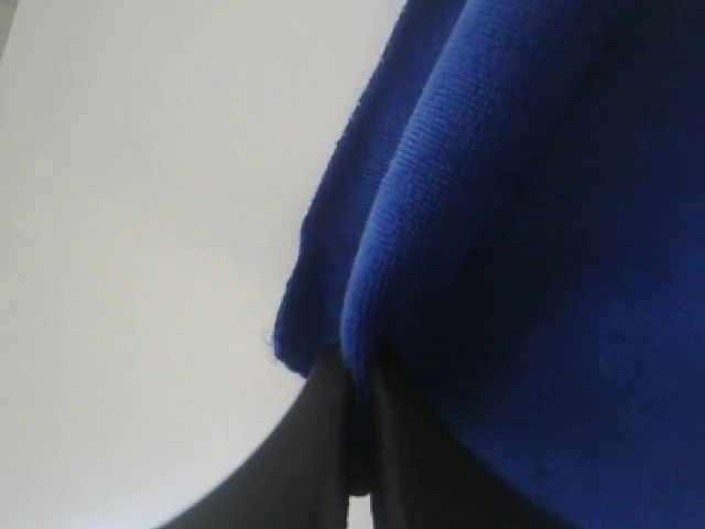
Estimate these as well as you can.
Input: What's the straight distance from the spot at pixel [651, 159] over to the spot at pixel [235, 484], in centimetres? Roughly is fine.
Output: Around 10 cm
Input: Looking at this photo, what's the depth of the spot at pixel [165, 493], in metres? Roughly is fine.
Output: Around 0.21 m
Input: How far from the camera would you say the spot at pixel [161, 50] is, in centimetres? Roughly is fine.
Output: Around 25 cm
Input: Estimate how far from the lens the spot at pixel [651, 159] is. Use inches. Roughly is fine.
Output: Around 5 in
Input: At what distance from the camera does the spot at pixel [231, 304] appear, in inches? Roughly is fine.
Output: Around 8 in
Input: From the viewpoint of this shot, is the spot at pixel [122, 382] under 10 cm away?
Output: No
